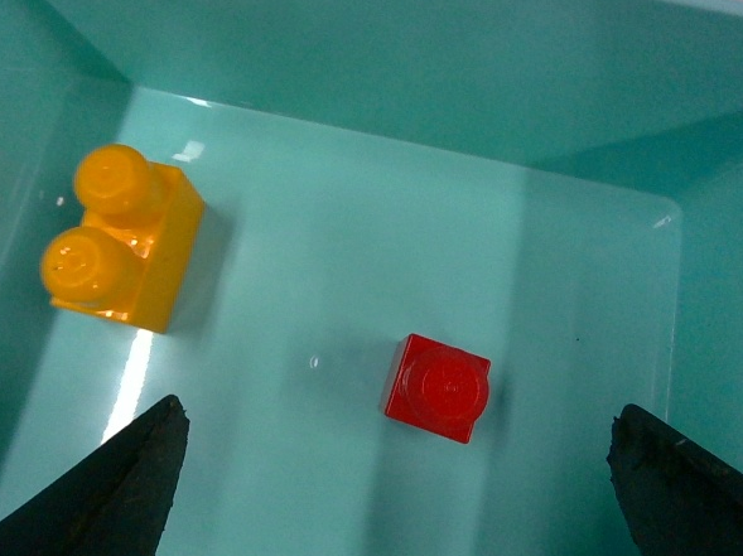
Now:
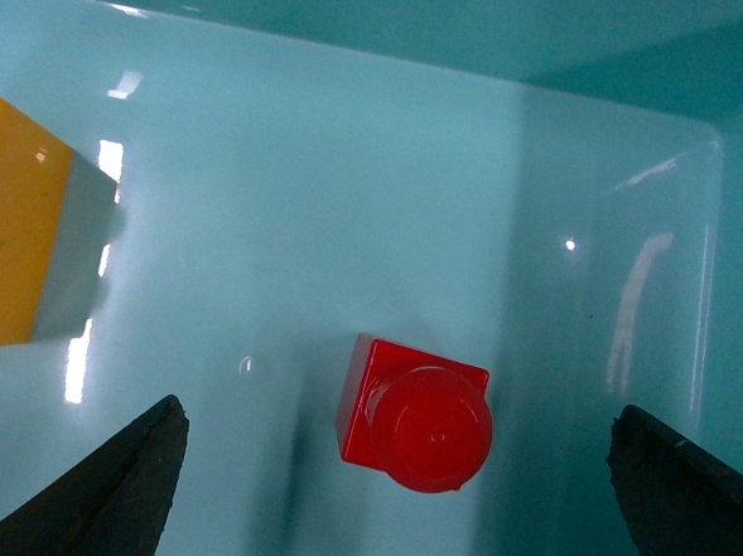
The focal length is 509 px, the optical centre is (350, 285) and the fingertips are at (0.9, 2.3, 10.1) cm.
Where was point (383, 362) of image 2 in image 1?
[415, 348]
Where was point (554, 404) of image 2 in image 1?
[548, 404]
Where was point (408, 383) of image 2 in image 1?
[431, 355]
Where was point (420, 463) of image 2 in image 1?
[438, 404]
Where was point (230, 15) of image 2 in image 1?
[314, 115]
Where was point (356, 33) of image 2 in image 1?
[401, 129]
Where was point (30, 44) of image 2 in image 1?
[182, 133]
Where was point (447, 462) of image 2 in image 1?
[456, 405]
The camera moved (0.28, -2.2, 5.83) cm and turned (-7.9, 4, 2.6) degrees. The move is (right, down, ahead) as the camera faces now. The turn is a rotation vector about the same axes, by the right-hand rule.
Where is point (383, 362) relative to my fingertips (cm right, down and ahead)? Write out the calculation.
Same point in image 1: (415, 348)
Lens distortion: small
Corrected for the turn = (415, 348) rotated by (7.9, -4, -2.6) degrees = (380, 275)
Shift in y = 275 - 362 = -87 px
Pixels from centre = 275 - 285 = -10 px
Depth = (focal length · move down - pixels from centre · move ahead) / shift = (509 · (-2.2) - (-10) · 5.83) / (-87) = (-1119.8 - (-58.3)) / (-87) = -1061.5 / (-87) = 12.2 cm
Right of the camera = (x - centre x) · depth / focal length = (383 - 350) · 12.2 / 509 = 0.8 cm
Down from the camera = (y - centre y) · depth / focal length = (362 - 285) · 12.2 / 509 = 1.8 cm
From the fingertips = (right, down, depth) - fingertips = (0.8, 1.8, 12.2) - (0.9, 2.3, 10.1) = (-0.1, -0.5, 2.1) cm
If I closed now, would that point be between the fingertips? no
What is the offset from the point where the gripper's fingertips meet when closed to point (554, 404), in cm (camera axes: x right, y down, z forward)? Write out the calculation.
Same point in image 1: (548, 404)
Lens distortion: small
Corrected for the turn = (548, 404) rotated by (7.9, -4, -2.6) degrees = (508, 322)
Shift in y = 322 - 404 = -82 px
Pixels from centre = 322 - 285 = 37 px
Depth = (focal length · move down - pixels from centre · move ahead) / shift = (509 · (-2.2) - 37 · 5.83) / (-82) = (-1119.8 - 215.71) / (-82) = -1335.51 / (-82) = 16.3 cm
Right of the camera = (x - centre x) · depth / focal length = (554 - 350) · 16.3 / 509 = 6.5 cm
Down from the camera = (y - centre y) · depth / focal length = (404 - 285) · 16.3 / 509 = 3.8 cm
From the fingertips = (right, down, depth) - fingertips = (6.5, 3.8, 16.3) - (0.9, 2.3, 10.1) = (5.6, 1.5, 6.2) cm
If I closed now, would that point be between the fingertips? no
